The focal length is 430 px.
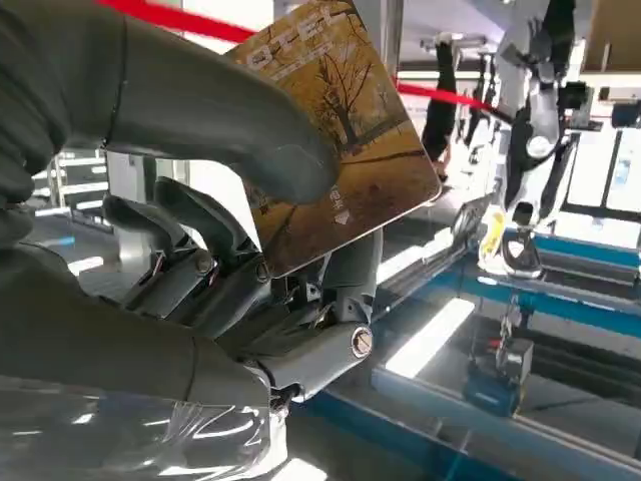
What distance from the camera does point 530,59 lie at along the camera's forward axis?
1.69 m

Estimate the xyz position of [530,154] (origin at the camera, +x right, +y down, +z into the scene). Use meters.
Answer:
(0.851, -0.347, 1.728)

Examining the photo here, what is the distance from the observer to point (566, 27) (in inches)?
68.46

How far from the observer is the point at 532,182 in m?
1.76

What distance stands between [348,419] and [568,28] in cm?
221.0

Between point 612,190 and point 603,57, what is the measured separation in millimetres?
5688

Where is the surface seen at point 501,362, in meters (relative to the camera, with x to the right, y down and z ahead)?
(0.946, 0.636, 2.226)

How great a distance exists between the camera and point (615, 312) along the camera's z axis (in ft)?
12.89

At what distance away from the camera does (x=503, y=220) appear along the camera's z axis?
2.03m

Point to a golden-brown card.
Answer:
(338, 131)

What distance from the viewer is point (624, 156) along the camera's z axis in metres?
6.58

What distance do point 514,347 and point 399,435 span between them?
772mm

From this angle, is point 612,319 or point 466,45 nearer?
point 612,319

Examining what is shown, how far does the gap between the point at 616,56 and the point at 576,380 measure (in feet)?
7.71

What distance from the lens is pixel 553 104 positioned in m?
1.67

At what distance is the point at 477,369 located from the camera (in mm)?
2300
